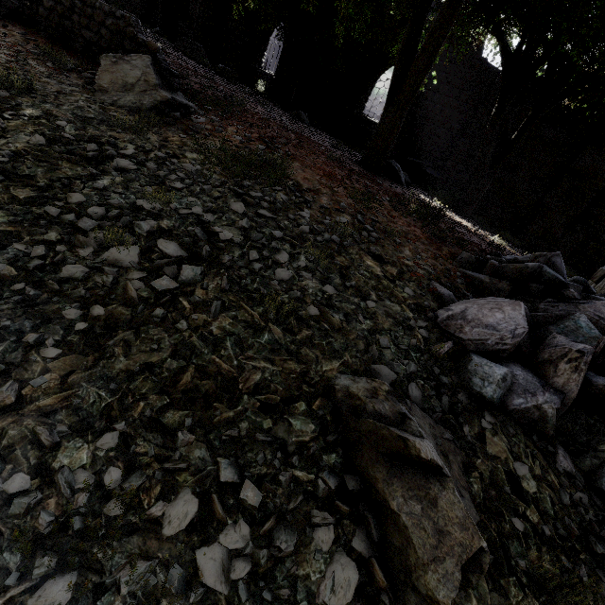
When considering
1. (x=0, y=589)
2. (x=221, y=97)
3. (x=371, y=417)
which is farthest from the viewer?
(x=221, y=97)

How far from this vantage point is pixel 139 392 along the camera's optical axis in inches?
74.4

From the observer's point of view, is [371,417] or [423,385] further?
[423,385]

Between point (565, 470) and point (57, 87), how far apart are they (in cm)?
769

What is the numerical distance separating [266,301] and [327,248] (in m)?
1.48

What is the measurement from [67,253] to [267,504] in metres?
2.40

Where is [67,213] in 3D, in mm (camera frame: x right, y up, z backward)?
(-2129, 810, -2742)

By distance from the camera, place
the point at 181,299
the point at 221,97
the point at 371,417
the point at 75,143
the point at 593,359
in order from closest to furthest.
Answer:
1. the point at 371,417
2. the point at 181,299
3. the point at 593,359
4. the point at 75,143
5. the point at 221,97

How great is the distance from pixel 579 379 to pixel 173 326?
12.2 feet

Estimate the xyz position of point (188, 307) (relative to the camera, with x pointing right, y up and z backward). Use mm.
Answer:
(-931, -42, -2473)

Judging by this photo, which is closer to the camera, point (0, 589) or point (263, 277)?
point (0, 589)

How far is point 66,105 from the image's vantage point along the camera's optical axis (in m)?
4.13

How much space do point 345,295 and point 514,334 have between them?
5.93 ft

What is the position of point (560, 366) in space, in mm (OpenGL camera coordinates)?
(2525, -625, -2965)

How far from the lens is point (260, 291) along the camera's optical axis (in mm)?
2857

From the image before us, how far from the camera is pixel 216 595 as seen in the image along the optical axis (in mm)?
1397

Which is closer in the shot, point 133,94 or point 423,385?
point 423,385

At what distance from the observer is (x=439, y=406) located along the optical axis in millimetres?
2670

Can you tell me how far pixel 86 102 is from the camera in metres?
4.38

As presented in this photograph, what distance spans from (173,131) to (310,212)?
2.50m

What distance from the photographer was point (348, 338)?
2.85 m

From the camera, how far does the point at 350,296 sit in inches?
131

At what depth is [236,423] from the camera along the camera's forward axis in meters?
1.96
